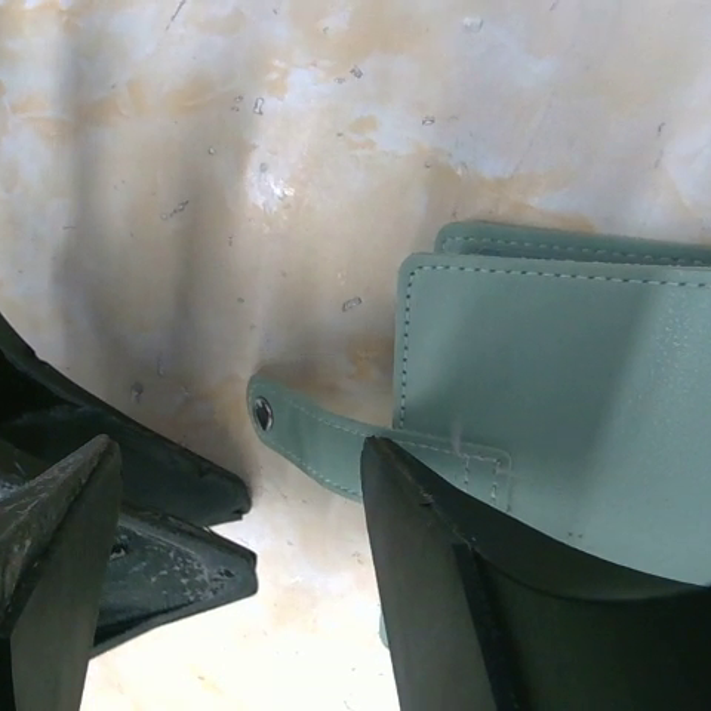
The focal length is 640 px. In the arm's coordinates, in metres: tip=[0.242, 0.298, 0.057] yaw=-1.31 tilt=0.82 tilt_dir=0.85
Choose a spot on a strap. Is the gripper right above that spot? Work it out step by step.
Strap: pixel (305, 433)
Going straight down, the gripper lands at: (301, 415)
Offset right in the picture ≈ 0.002 m
Offset up in the picture ≈ -0.005 m
Picture right, in the arm's axes = (cos(yaw), sin(yaw)) = (cos(-1.31), sin(-1.31)) = (0.258, -0.966)
Picture up, in the arm's axes = (-sin(yaw), cos(yaw)) = (0.966, 0.258)
Move = offset right · picture right + offset up · picture up = 0.002 · (0.258, -0.966) + (-0.005) · (0.966, 0.258) = (-0.004, -0.003) m
Target = tip + move = (0.242, 0.298) + (-0.004, -0.003) = (0.238, 0.295) m
Distance to move = √((-0.004)² + (-0.003)²) = 0.005 m
Lined up (within 0.02 m)? 0.005 < 0.02, so yes
